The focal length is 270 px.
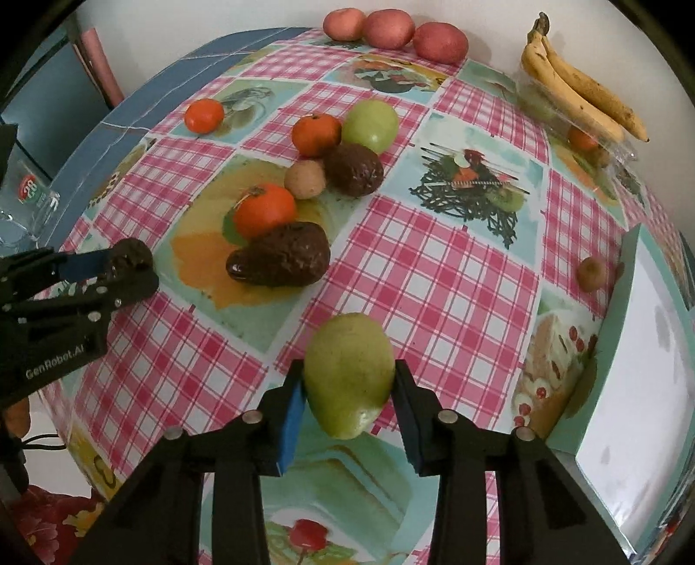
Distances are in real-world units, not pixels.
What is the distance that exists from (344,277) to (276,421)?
0.285 ft

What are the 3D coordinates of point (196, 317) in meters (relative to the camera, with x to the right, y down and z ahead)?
(-0.086, 0.011, 0.136)

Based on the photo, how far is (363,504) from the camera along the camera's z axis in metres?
0.105

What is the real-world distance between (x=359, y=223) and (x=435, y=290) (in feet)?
0.194

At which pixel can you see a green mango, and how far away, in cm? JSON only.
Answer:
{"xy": [350, 374], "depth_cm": 9.5}

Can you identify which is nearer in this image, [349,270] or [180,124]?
[349,270]

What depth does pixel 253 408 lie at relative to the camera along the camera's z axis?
0.121m

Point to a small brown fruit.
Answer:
[590, 273]

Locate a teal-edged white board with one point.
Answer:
[634, 370]

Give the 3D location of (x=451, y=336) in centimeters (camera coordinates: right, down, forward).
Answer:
(5.5, 2.0, 13.3)

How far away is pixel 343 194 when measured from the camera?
0.529 feet

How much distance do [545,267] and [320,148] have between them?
0.569 feet

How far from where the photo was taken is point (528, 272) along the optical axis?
0.470 feet

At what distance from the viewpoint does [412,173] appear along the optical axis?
168 mm

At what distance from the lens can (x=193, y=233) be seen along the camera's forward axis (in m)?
0.155

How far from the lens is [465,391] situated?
0.123 m

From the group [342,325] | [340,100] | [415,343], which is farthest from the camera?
[340,100]

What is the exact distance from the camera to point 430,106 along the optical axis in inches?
7.57

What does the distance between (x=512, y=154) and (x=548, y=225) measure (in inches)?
2.86

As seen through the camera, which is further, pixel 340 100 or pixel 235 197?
pixel 340 100
